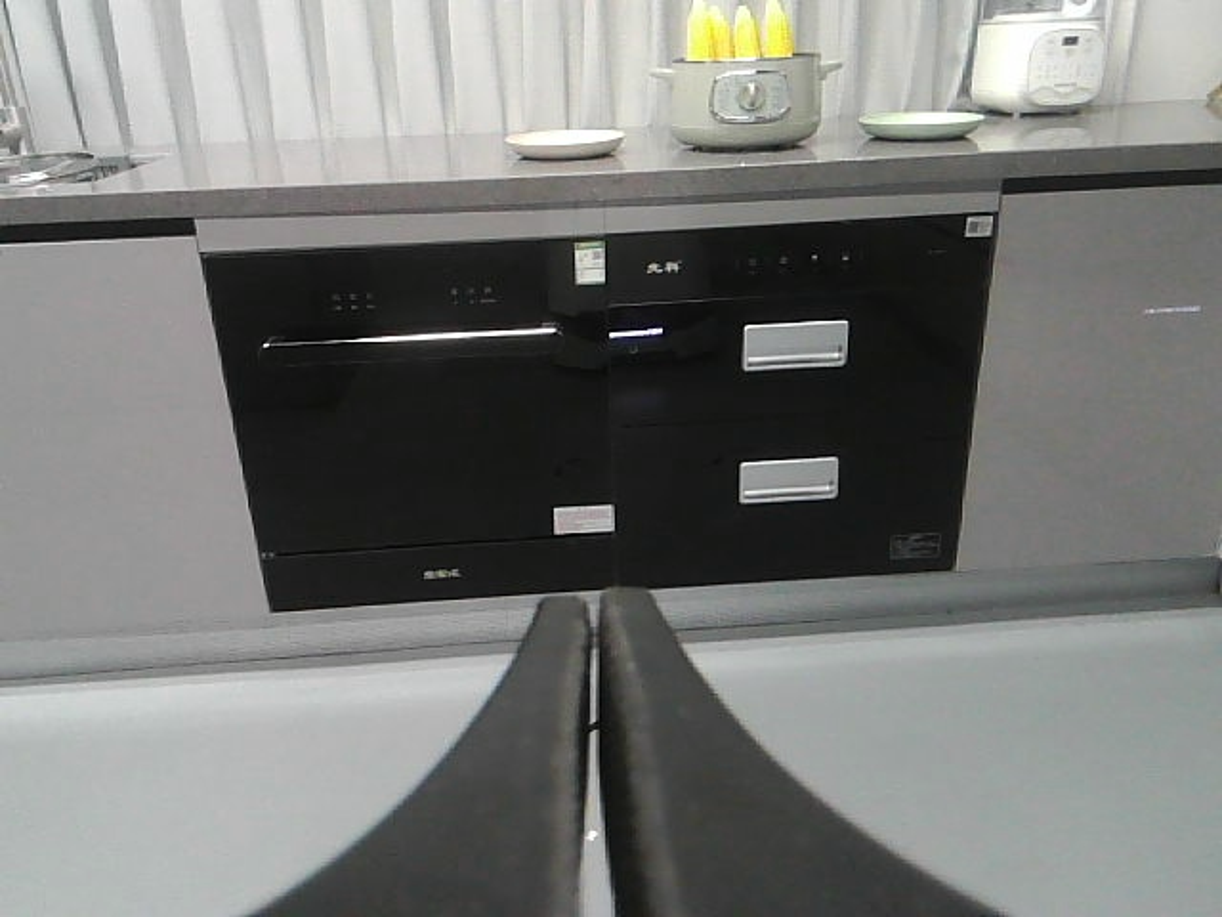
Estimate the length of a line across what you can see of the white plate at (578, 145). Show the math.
Real size: about 18.0 cm
Opposite edges: (506, 145), (621, 145)
Size in the image = 621 - 506 = 115 px
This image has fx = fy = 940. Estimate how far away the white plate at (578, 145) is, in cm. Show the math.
Depth = focal length * real size / size in the image = 940 * 18.0 / 115 = 147.1 cm
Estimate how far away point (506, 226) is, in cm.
137.0
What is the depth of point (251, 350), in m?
1.409
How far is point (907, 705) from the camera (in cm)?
148.3
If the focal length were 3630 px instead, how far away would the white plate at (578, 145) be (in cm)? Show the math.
Depth = focal length * real size / size in the image = 3630 * 18.0 / 115 = 568.2 cm
